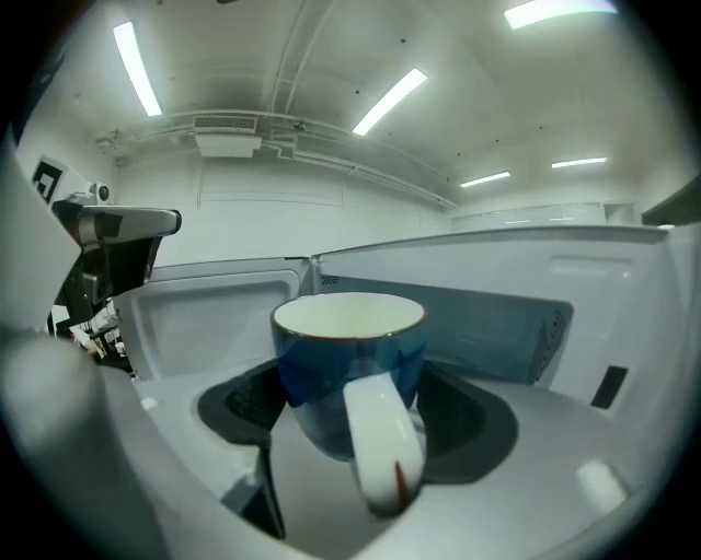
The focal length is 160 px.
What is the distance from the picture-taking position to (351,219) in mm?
3484

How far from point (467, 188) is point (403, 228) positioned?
285.2 centimetres

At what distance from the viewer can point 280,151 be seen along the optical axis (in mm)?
2192

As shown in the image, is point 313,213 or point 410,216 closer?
point 313,213

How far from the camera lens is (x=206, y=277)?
20.2cm

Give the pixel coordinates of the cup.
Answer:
(348, 361)

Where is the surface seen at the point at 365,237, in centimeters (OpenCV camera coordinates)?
(32.6, -92.9, 368.4)

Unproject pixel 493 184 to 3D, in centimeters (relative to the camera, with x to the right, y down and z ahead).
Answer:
(419.7, -278.8, 356.8)

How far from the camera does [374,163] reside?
346.2cm

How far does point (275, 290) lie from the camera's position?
0.266m

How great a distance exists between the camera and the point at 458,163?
145.14 inches

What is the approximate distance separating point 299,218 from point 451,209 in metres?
5.071

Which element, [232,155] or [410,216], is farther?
[410,216]

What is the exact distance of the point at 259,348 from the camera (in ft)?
0.842

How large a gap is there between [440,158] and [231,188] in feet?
16.602

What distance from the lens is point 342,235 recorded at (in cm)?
341.9

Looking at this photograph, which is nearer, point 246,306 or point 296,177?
point 246,306

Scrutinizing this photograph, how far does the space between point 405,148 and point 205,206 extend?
4.549 metres
